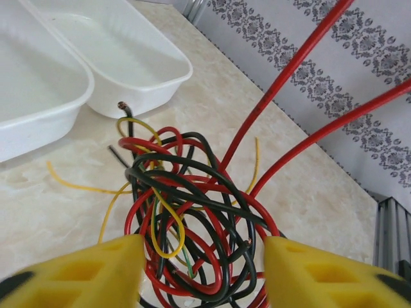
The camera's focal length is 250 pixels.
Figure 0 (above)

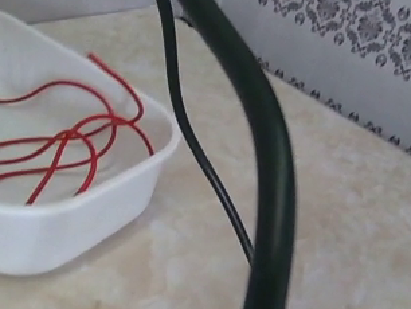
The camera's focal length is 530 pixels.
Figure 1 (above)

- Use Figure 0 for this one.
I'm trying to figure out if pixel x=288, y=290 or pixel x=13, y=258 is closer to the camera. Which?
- Pixel x=288, y=290.
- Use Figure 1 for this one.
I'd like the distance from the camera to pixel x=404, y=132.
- 64.0cm.
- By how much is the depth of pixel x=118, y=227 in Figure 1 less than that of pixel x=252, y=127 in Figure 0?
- 13.8cm.
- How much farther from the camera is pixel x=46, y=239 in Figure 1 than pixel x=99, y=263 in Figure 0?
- 20.7cm.
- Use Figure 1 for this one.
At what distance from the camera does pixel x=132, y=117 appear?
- 38.8cm.
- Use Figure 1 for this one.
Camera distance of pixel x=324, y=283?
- 36.1cm.
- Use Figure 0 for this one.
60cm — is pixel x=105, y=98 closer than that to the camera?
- Yes.
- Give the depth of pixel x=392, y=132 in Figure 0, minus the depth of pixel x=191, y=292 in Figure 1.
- 24.4cm.
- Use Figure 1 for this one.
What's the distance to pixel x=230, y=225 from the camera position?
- 38.8cm.
